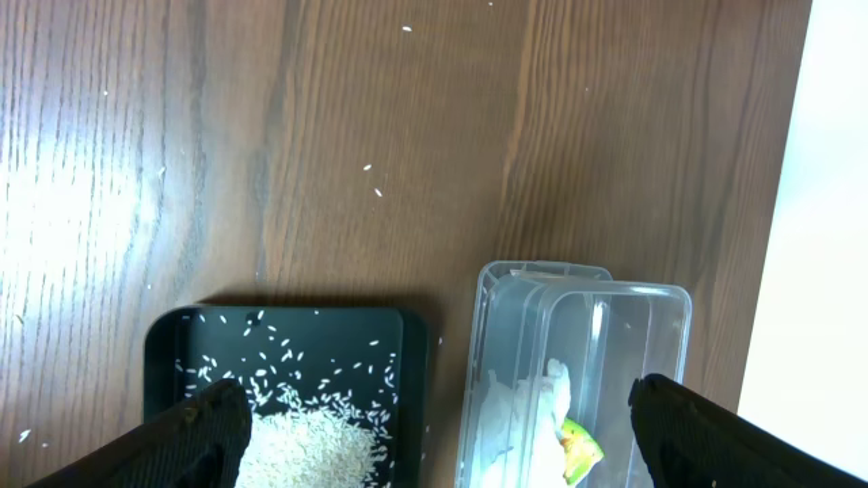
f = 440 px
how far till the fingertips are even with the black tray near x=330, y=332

8.3 inches

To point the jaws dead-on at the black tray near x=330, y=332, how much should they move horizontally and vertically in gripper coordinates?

3.3 inches to the left, 5.6 inches down

